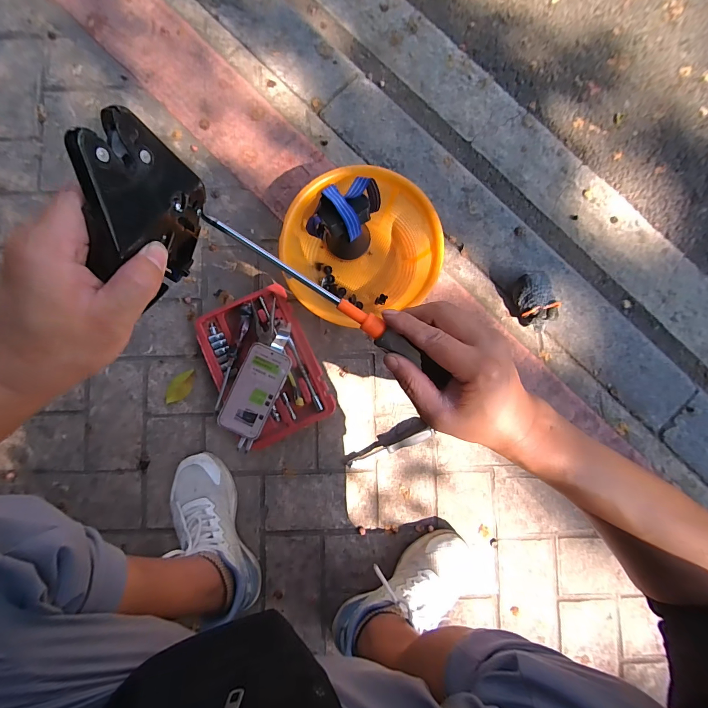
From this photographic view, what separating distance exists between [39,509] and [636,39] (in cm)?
143.1

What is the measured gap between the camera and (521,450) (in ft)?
0.890

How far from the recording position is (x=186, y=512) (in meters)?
0.556

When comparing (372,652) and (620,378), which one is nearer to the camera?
(372,652)

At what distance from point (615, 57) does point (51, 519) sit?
53.01 inches

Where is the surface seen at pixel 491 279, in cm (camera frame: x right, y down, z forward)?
(27.0, -14.7, 67.1)

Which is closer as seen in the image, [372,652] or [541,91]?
[372,652]

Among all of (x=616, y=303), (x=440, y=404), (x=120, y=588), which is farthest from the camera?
(x=616, y=303)

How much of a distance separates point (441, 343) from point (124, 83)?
873 mm

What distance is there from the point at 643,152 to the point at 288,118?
32.59 inches

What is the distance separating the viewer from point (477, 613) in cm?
63.1

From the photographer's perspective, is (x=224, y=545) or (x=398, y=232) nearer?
(x=224, y=545)

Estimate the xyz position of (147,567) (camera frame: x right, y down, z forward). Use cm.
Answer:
(-24.7, 25.5, 40.6)

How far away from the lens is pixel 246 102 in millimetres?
677

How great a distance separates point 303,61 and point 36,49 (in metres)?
0.536

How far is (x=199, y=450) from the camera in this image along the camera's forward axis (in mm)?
632

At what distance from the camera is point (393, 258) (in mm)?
645

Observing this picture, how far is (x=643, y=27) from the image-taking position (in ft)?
2.740

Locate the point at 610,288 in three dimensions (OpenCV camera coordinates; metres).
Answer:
(0.581, -0.149, 0.771)

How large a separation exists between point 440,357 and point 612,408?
0.610 m

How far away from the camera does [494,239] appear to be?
68.0cm

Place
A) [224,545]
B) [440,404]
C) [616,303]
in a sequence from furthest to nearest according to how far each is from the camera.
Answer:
[616,303]
[224,545]
[440,404]

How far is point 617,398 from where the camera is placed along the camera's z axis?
0.660m
